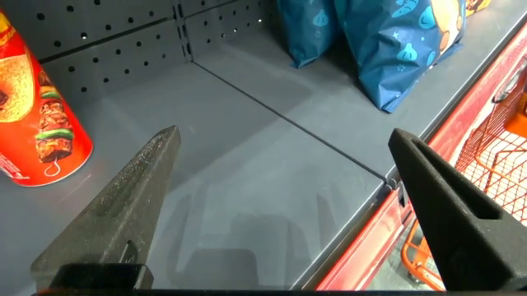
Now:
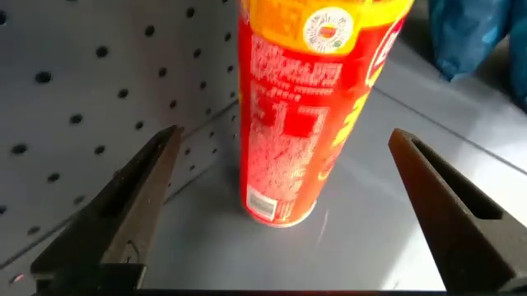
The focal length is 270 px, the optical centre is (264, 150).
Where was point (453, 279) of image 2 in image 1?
on the gripper
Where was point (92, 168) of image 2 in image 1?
out of view
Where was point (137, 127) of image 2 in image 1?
out of view
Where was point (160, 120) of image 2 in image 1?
out of view
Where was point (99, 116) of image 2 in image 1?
out of view
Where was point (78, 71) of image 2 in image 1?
out of view
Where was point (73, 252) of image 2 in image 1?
on the gripper
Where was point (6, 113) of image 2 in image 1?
out of view
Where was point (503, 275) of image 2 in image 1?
on the gripper
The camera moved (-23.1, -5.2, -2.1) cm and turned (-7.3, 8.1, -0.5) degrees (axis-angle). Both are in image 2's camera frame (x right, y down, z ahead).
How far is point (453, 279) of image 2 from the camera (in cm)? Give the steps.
Same point in image 1: it moves with the camera, so can't triangulate
Estimated depth ≈ 8.2 cm
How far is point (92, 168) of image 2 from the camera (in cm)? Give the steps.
Same point in image 1: out of view, so can't triangulate
Estimated depth ≈ 14.8 cm
